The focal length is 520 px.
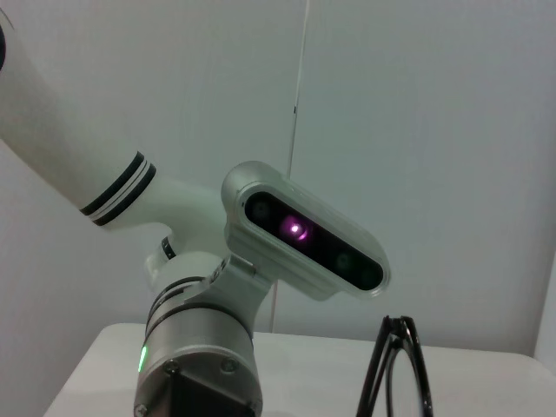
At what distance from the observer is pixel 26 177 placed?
662 mm

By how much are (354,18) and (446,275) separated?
364 mm

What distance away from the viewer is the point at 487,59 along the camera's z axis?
2.182 ft

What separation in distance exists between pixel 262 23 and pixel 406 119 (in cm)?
21.5

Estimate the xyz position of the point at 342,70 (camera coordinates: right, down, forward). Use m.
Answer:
(0.072, -0.172, 0.651)

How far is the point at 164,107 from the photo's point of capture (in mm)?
648

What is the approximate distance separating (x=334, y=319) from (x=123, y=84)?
1.354 ft

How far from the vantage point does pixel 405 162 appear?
27.03 inches

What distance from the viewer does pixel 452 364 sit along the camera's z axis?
0.70 m

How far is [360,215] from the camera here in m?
0.70

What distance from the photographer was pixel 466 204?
0.71 m

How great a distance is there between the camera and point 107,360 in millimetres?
594

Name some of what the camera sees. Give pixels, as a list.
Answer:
- glasses (388, 373)

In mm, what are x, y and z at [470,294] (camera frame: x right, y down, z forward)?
(261, 118, 742)

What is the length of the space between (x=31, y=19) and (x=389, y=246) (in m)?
0.52
